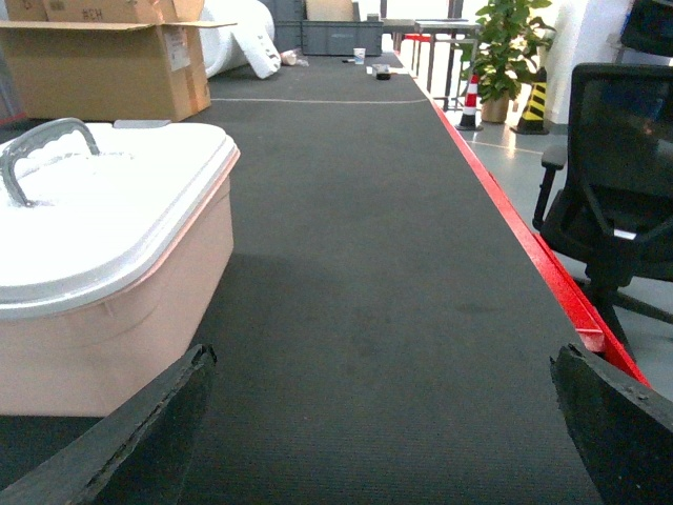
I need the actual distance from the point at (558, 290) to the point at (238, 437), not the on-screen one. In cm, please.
The segment joining the point at (558, 290) and the point at (238, 437) has a length of 39.5 centimetres.

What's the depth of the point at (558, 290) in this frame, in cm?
Looking through the camera, the point at (558, 290) is about 50.3 centimetres away.

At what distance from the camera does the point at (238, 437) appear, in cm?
Along the camera's viewing axis, the point at (238, 437) is 33.2 centimetres out.

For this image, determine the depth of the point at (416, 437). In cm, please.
The distance between the lens and the point at (416, 437) is 33.2 centimetres.

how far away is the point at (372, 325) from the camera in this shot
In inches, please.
The z-distance from the camera to the point at (372, 325) is 17.4 inches.

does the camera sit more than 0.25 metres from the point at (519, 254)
Yep

